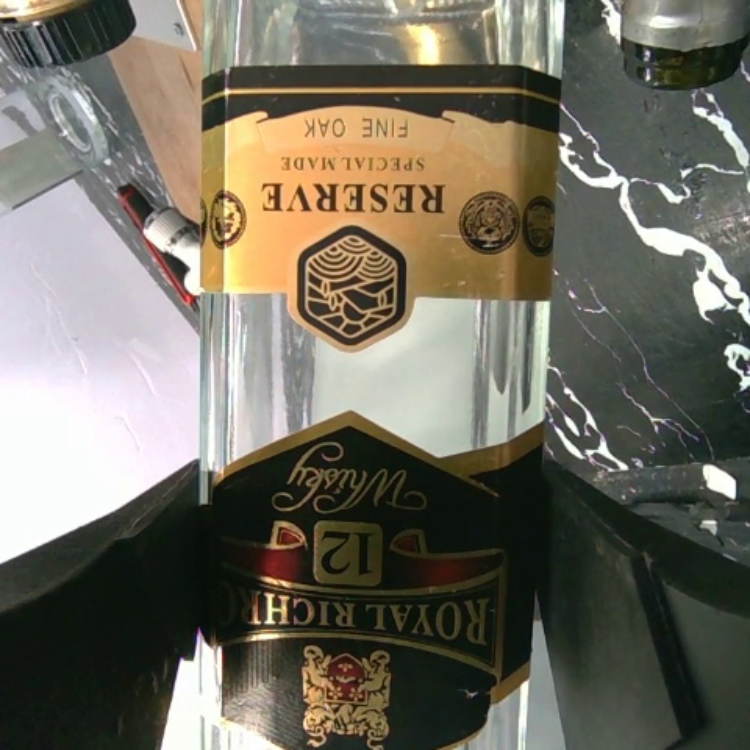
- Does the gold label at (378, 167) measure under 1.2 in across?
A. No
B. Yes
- A.
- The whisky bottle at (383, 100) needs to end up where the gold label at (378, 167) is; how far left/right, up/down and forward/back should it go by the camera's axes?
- Left: 0.0 in, down: 0.4 in and forward: 0.1 in
